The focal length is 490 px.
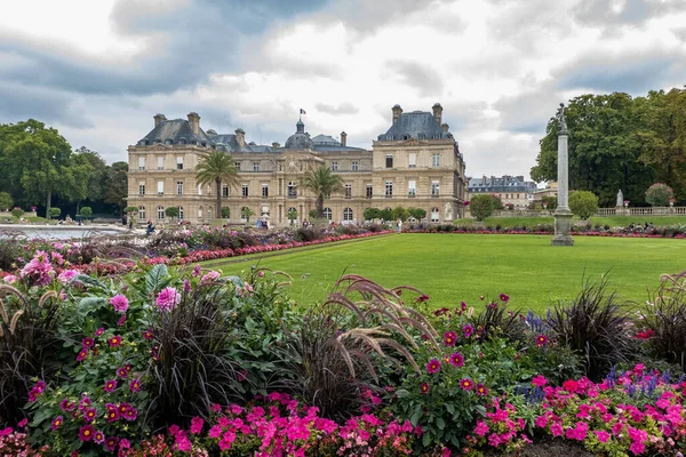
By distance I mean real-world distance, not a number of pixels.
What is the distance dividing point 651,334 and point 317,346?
332 centimetres

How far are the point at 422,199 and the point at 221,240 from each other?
2006 inches

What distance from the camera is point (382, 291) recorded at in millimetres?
3490

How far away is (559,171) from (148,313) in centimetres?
2674

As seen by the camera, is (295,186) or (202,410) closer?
(202,410)

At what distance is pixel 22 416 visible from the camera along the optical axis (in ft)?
10.7

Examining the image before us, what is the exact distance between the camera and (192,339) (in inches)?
123

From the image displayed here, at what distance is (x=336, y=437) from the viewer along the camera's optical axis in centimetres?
303

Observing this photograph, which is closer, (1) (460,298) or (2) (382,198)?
(1) (460,298)

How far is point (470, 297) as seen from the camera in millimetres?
8039

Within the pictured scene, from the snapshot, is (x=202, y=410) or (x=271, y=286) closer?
(x=202, y=410)

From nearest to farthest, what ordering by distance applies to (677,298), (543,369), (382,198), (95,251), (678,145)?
1. (543,369)
2. (677,298)
3. (95,251)
4. (678,145)
5. (382,198)

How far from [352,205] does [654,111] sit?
3759cm

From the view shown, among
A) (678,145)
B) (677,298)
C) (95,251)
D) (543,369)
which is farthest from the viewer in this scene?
(678,145)

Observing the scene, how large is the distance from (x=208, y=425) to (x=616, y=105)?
58.6 meters

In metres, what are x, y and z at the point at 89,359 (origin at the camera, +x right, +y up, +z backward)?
(-1.66, -0.86, -3.25)

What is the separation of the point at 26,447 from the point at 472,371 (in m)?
2.82

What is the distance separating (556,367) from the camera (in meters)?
3.91

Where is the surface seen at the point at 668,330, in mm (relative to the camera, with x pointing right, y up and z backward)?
(2799, -881, -4258)

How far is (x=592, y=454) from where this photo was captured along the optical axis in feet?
9.87

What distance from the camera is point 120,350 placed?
10.9 feet

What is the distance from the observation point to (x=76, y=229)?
1736 inches

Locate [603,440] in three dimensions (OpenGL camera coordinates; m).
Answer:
(1.56, -1.27, -2.97)
